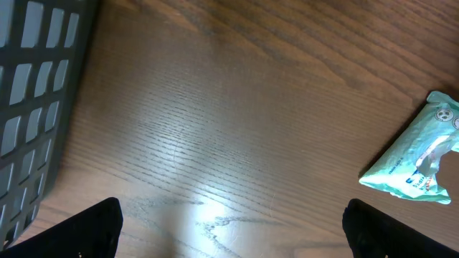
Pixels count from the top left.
Along the gripper's pointing direction, the packet at pixel x=416, y=162 lies ahead of the fingertips by 0.127 m.
The left-right offset of the packet at pixel x=416, y=162 with respect to the end effector is 0.190 m right.
